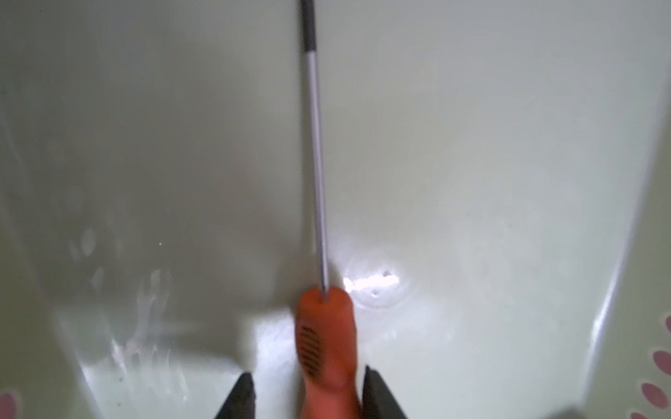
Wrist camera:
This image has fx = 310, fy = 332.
What distance separates the orange-and-black-handled screwdriver seen at (324, 352) from the camera in centimeters? Roughly is fine. Answer: 9 cm
Which is nearer in depth, the spot at pixel (554, 143) or the spot at pixel (13, 314)? Answer: the spot at pixel (13, 314)
The spot at pixel (499, 64) or the spot at pixel (597, 407): which one is nearer the camera? Answer: the spot at pixel (499, 64)
Measure how far the spot at pixel (433, 209) and the orange-and-black-handled screwdriver seen at (324, 352) are from each other. In centimeters, please. Roughly is fine. Answer: 5 cm
From the viewpoint of this shot, is the spot at pixel (366, 239) under 19 cm away? True or false? Answer: true
Find the distance between the spot at pixel (433, 209) and the camera. In centimeters, please. Roughly is fine. Answer: 10 cm
How far is it from the spot at pixel (366, 239) over to the spot at pixel (13, 314) in centimeters? Roughly is fine. Answer: 10 cm
